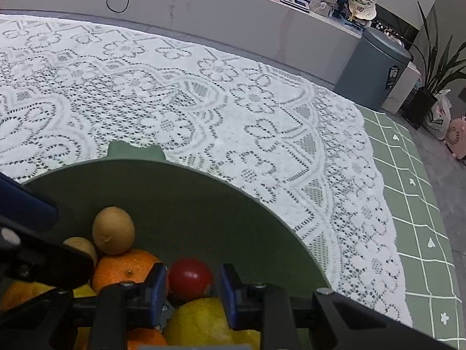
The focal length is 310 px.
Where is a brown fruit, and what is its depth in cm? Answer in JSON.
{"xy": [114, 232], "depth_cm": 16.6}
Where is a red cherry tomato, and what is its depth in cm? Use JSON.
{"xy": [191, 277], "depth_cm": 16.1}
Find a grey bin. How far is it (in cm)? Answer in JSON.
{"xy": [377, 61], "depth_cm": 101.8}
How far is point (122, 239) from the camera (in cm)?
16.9
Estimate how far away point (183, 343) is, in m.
0.14
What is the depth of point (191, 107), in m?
0.34
